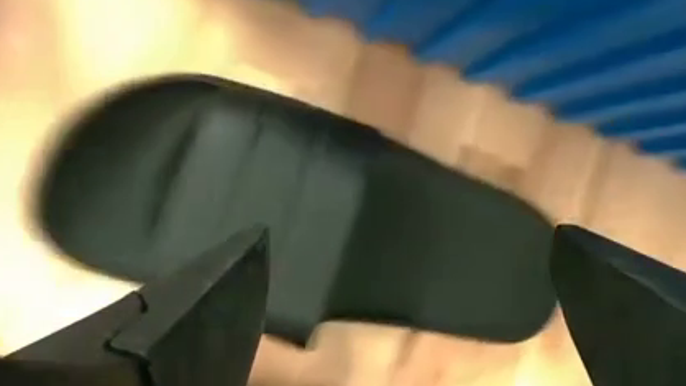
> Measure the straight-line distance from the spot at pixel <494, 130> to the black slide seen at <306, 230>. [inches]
Approx. 5.8 in.
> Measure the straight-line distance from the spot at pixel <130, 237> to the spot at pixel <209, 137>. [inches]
Approx. 2.1 in.
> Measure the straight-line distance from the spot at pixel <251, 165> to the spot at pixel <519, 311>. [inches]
Approx. 6.3 in.
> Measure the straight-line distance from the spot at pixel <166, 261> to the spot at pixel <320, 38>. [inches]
Approx. 5.5 in.
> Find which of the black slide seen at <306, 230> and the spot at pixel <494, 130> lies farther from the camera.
The spot at pixel <494, 130>.
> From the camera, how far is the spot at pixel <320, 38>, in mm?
Approx. 282 mm.
